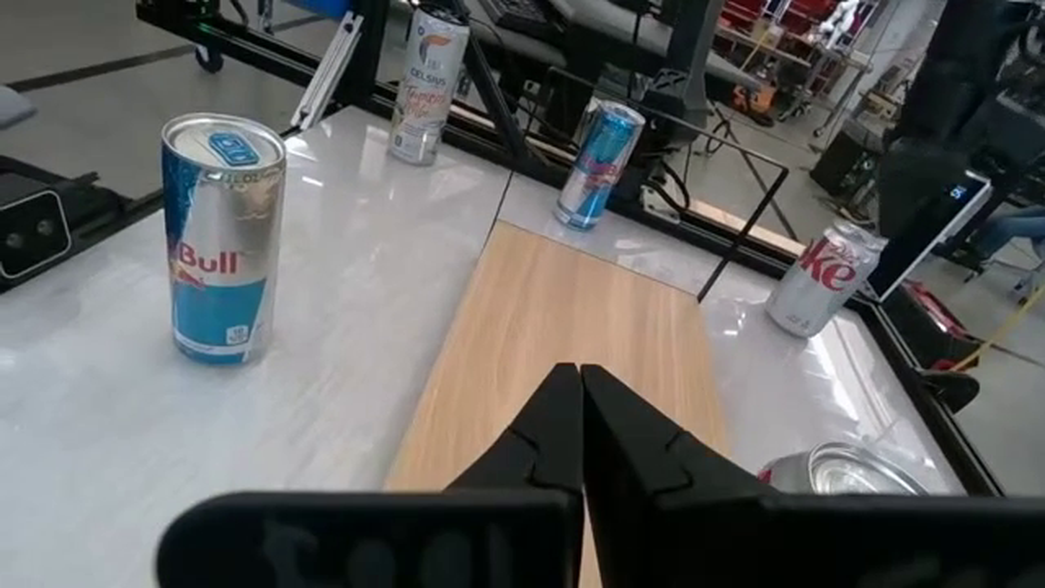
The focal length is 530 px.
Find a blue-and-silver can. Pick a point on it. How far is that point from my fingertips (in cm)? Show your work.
Where the fingertips would meet: at (574, 388), depth ≈ 10.9 cm
Blue-and-silver can: at (618, 123), depth ≈ 53.5 cm
Forward = object depth - fingertip depth = 53.5 - 10.9 = 42.6 cm
Right of the fingertips ≈ 8.5 cm
Down from the fingertips ≈ -19.7 cm
Straight-line distance = √(forward² + right² + down²) = √(42.6² + 8.5² + (-19.7)²) = 47.7 cm
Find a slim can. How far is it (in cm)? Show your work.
Pixel: (833, 268)
Opposite edges: (782, 326), (864, 231)
Size in pixels = √((864 - 782)² + (326 - 231)²) = 125 px
Actual size ≈ 13.1 cm
Depth = focal length × actual size / size in pixels = 530 × 13.1 / 125 = 55.5 cm
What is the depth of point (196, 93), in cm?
231.6
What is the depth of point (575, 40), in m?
1.006
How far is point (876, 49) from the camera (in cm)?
378.8
